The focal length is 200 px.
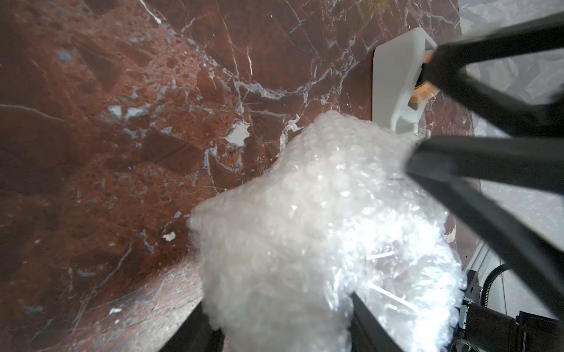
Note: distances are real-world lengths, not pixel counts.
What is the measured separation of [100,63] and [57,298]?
0.113m

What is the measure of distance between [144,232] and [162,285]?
0.104 ft

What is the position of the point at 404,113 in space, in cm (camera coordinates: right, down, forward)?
(14.0, -6.4, 22.2)

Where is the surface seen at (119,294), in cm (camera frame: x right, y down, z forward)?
(-8.8, 6.1, 10.7)

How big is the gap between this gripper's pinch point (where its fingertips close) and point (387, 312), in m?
0.056

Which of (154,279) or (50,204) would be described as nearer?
(50,204)

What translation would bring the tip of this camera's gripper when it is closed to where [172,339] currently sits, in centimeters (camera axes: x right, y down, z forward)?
(-3.3, -0.3, -3.5)

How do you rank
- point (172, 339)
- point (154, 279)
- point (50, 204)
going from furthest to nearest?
point (154, 279), point (50, 204), point (172, 339)

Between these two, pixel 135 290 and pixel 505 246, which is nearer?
pixel 505 246

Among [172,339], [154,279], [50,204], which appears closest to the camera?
[172,339]

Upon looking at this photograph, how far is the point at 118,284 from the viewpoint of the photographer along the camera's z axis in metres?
0.107

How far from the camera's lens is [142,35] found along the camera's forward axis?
11.6 cm

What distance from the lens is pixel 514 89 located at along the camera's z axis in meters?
0.439

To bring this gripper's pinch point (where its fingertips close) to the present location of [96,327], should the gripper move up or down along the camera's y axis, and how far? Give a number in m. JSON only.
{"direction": "down", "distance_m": 0.024}

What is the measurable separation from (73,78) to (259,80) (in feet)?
0.356

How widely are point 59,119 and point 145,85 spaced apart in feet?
0.139

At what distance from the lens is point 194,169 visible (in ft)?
0.426

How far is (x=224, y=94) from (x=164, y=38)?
0.045 meters

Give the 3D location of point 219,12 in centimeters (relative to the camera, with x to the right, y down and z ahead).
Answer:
(-4.4, -11.0, 14.2)

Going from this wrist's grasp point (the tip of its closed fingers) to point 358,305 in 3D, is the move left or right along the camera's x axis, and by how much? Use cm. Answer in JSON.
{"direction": "right", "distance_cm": 2.9}

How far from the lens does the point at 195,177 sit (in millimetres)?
130

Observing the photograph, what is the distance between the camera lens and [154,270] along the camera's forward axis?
0.116 metres

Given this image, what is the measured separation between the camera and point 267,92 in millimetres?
161

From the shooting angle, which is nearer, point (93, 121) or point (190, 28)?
point (93, 121)

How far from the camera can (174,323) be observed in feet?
0.396

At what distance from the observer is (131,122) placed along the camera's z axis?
0.113m
